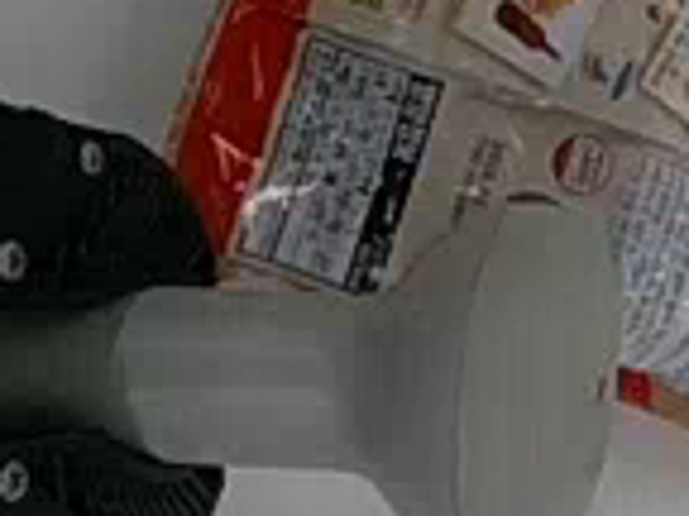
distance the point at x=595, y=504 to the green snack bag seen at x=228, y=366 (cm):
Not in frame
camera range to the point at x=251, y=513 (cm):
29
pixel of the bag:
x=590, y=107
